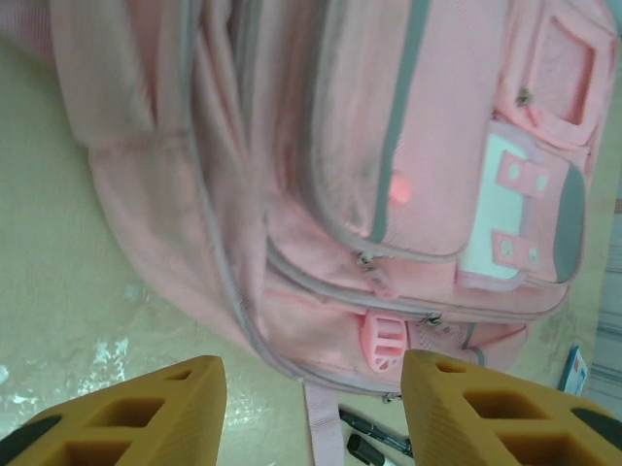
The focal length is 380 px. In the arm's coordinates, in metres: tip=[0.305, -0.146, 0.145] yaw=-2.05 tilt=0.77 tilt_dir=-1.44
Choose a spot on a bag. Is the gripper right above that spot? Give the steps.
Bag: at (348, 180)
Spot straight below the gripper: (166, 292)
Offset right in the image ≈ 0.067 m
Offset up in the image ≈ 0.053 m
Image right, in the arm's axes = (cos(yaw), sin(yaw)) = (cos(-2.05), sin(-2.05)) = (-0.461, -0.887)
Image up, in the arm's axes = (-sin(yaw), cos(yaw)) = (0.887, -0.461)
Move = offset right × image right + offset up × image up = 0.067 × (-0.461, -0.887) + 0.053 × (0.887, -0.461) = (0.016, -0.084) m
New position = tip + move = (0.305, -0.146) + (0.016, -0.084) = (0.321, -0.230) m
Length of the move = √(0.016² + (-0.084)²) = 0.086 m
Lined up (within 0.02 m)? 0.086 ≥ 0.02, so no
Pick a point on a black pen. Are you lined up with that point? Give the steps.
Black pen: at (357, 422)
Spot straight below the gripper: (166, 292)
Offset right in the image ≈ 0.144 m
Offset up in the image ≈ -0.121 m
Image right, in the arm's axes = (cos(yaw), sin(yaw)) = (cos(-2.05), sin(-2.05)) = (-0.461, -0.887)
Image up, in the arm's axes = (-sin(yaw), cos(yaw)) = (0.887, -0.461)
Move = offset right × image right + offset up × image up = 0.144 × (-0.461, -0.887) + (-0.121) × (0.887, -0.461) = (-0.174, -0.072) m
New position = tip + move = (0.305, -0.146) + (-0.174, -0.072) = (0.131, -0.218) m
Length of the move = √((-0.174)² + (-0.072)²) = 0.188 m
Lined up (within 0.02 m)? 0.188 ≥ 0.02, so no
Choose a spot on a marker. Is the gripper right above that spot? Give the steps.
Marker: at (360, 449)
Spot straight below the gripper: (166, 292)
Offset right in the image ≈ 0.147 m
Offset up in the image ≈ -0.142 m
Image right, in the arm's axes = (cos(yaw), sin(yaw)) = (cos(-2.05), sin(-2.05)) = (-0.461, -0.887)
Image up, in the arm's axes = (-sin(yaw), cos(yaw)) = (0.887, -0.461)
Move = offset right × image right + offset up × image up = 0.147 × (-0.461, -0.887) + (-0.142) × (0.887, -0.461) = (-0.194, -0.065) m
New position = tip + move = (0.305, -0.146) + (-0.194, -0.065) = (0.111, -0.211) m
Length of the move = √((-0.194)² + (-0.065)²) = 0.205 m
Lined up (within 0.02 m)? 0.205 ≥ 0.02, so no
